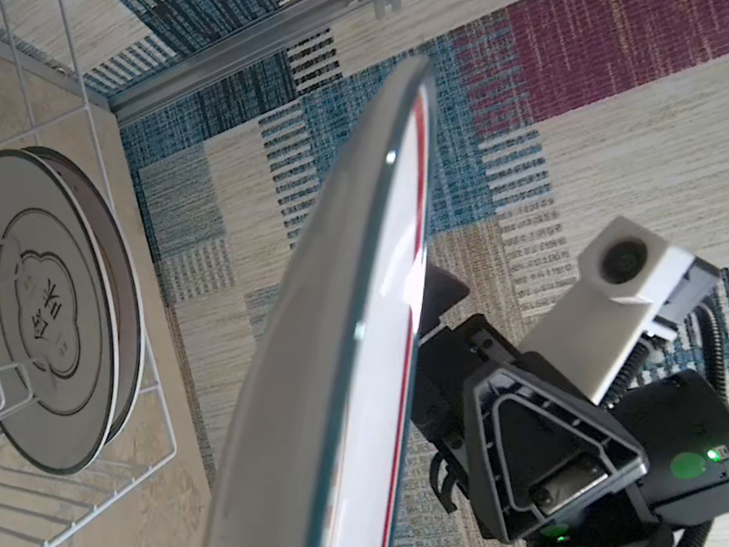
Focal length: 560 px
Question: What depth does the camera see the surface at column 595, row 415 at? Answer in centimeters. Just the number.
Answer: 25.5

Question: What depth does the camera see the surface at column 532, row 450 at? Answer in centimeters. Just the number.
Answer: 25.3

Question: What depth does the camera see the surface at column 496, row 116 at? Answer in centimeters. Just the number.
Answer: 74.6

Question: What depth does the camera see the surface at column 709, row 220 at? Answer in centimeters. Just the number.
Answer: 72.7

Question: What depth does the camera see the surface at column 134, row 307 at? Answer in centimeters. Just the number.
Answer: 30.7

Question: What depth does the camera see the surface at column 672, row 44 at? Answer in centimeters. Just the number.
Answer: 73.1

